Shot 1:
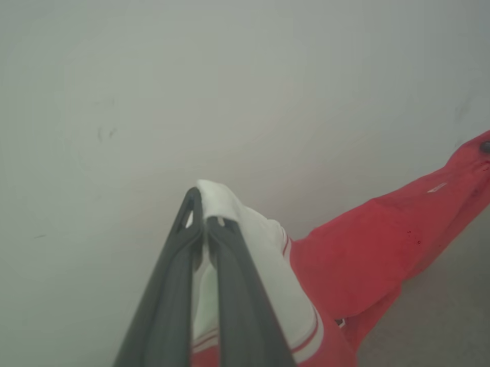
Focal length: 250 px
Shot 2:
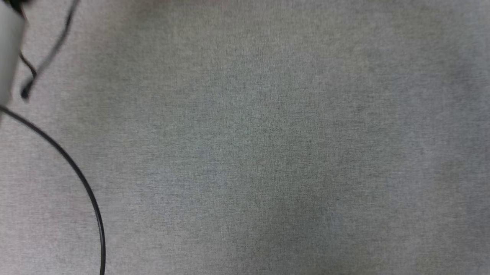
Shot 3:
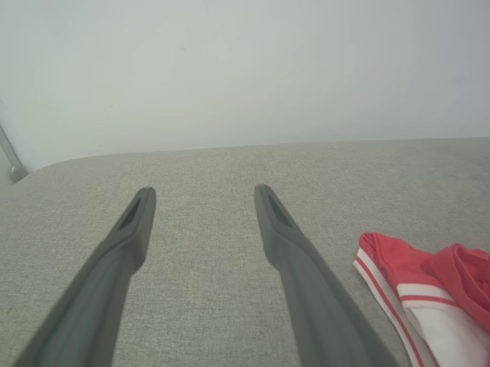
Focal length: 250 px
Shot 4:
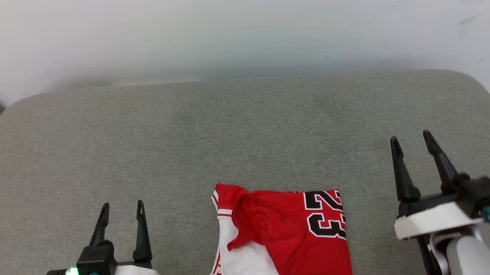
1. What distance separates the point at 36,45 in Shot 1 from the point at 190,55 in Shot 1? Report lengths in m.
0.177
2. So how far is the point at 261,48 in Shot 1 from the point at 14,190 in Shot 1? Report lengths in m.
0.386
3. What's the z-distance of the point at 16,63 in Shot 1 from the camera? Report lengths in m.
0.238
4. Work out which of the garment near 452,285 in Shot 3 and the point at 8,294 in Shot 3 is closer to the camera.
garment near 452,285 in Shot 3
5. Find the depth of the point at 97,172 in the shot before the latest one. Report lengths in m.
0.401
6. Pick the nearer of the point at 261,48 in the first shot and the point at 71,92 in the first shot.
point at 71,92 in the first shot
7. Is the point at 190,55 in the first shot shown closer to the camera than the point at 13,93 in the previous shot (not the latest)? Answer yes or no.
yes
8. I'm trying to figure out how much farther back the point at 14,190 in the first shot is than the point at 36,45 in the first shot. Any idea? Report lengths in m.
0.047
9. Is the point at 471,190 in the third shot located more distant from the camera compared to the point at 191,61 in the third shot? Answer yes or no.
no
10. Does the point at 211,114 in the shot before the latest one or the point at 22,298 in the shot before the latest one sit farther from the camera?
point at 211,114 in the shot before the latest one
